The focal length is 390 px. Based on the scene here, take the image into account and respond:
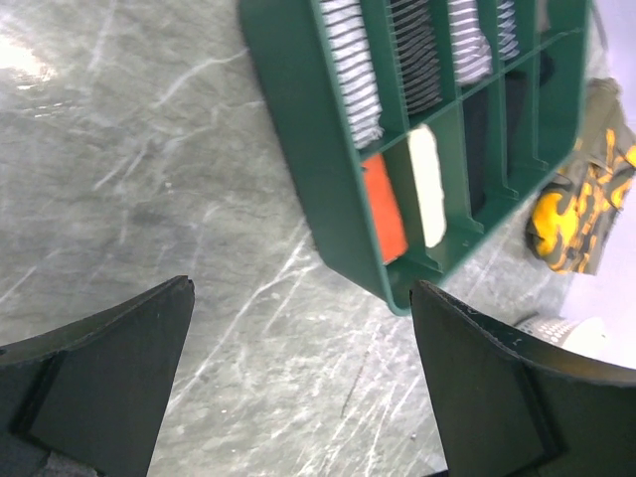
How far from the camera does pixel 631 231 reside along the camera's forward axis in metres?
0.791

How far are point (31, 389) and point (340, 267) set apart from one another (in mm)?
241

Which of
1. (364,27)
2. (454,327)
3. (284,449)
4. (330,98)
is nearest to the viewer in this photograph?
(454,327)

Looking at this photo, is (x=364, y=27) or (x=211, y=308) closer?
(x=364, y=27)

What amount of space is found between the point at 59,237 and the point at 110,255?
0.091 feet

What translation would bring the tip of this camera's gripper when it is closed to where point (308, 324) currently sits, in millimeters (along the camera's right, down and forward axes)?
(-1, 54, 187)

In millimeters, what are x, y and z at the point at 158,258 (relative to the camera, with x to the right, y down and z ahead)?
(-97, 11, 239)

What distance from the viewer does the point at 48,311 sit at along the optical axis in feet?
0.681

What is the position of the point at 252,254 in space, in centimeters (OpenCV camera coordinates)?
(-4.6, 1.0, 28.2)

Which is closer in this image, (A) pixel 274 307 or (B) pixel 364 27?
(B) pixel 364 27

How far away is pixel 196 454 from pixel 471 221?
28.9 cm

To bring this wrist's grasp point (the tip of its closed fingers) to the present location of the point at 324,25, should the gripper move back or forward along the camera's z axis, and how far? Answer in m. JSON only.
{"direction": "forward", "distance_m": 0.025}

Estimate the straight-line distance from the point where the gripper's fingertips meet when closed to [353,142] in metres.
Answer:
0.090

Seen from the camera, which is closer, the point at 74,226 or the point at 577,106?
the point at 74,226

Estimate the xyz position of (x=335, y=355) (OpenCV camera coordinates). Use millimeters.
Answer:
(18, 109, 372)

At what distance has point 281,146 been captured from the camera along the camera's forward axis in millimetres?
273

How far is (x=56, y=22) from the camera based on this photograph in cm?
17.9

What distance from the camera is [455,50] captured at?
0.875ft

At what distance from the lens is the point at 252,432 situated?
1.080 ft

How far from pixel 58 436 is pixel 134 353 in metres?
0.030

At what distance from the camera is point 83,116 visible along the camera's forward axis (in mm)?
195

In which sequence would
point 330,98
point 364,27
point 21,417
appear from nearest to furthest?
point 21,417
point 330,98
point 364,27

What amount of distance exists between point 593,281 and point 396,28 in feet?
2.687

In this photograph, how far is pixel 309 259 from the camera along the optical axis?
1.043 ft

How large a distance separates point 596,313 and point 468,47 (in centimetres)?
75.9

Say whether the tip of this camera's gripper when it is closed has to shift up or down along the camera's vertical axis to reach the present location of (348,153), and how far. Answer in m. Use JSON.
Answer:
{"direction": "up", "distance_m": 0.064}

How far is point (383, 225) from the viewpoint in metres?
0.282
